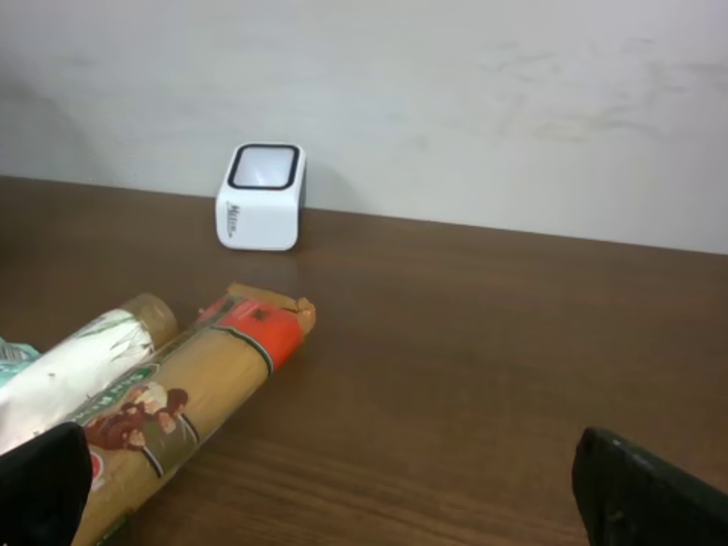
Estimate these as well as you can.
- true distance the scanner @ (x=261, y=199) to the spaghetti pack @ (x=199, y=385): 28.4 centimeters
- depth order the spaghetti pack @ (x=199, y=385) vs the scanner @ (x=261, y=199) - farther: the scanner
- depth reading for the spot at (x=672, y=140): 57.1 centimeters
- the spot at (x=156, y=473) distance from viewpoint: 26.7 centimeters
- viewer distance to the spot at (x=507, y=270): 55.3 centimeters
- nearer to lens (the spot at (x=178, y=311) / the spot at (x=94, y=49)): the spot at (x=178, y=311)
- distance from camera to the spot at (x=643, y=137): 57.5 centimeters
